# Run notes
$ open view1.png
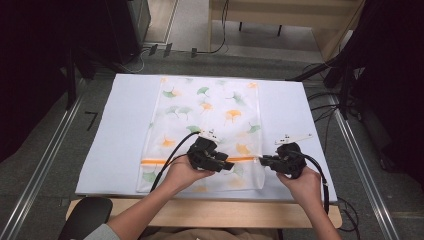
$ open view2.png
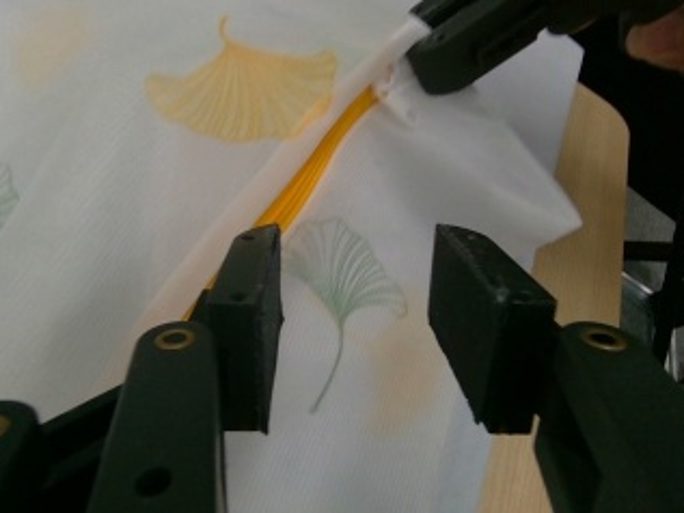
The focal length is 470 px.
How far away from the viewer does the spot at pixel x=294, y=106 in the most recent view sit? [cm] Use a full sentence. From where the picture was taken, the spot at pixel x=294, y=106 in the most recent view is about 17.7 cm away.
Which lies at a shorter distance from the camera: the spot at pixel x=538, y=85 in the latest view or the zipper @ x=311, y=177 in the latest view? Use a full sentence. Comparing the spot at pixel x=538, y=85 in the latest view with the zipper @ x=311, y=177 in the latest view, the nearer to the camera is the zipper @ x=311, y=177 in the latest view.
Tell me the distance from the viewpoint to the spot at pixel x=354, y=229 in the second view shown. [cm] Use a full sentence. The estimated depth of the spot at pixel x=354, y=229 in the second view shown from the camera is 18.6 cm.
